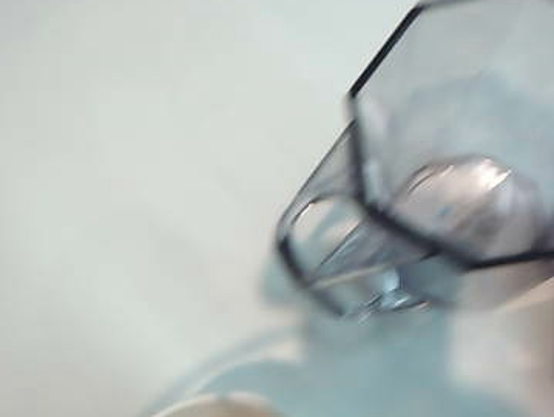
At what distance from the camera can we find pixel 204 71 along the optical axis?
1.070 ft

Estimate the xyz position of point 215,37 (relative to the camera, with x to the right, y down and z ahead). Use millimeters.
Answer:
(-29, -79, 331)

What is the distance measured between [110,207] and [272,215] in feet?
0.245

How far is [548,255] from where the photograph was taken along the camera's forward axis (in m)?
0.176

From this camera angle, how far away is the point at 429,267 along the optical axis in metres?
0.188

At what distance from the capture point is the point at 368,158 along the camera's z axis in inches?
7.72

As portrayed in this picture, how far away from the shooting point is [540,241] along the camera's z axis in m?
0.277

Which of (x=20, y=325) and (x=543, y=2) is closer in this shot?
(x=543, y=2)

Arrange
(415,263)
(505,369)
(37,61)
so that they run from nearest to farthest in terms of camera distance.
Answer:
(415,263), (505,369), (37,61)

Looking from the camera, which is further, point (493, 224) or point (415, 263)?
point (493, 224)

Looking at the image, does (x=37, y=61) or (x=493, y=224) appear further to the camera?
(x=37, y=61)

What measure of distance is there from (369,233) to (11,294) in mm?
188

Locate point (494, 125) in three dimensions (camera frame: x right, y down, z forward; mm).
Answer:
(82, -31, 272)

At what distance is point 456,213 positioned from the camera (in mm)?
284

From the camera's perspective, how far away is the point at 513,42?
0.209 m

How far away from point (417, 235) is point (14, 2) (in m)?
0.266

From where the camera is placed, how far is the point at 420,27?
0.663 feet

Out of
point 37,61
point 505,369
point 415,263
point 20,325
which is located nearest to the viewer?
point 415,263

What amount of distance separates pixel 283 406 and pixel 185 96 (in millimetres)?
146

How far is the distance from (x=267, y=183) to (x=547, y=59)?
13.0 cm

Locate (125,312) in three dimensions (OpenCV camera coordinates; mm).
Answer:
(-65, 45, 297)

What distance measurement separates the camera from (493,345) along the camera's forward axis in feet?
0.886
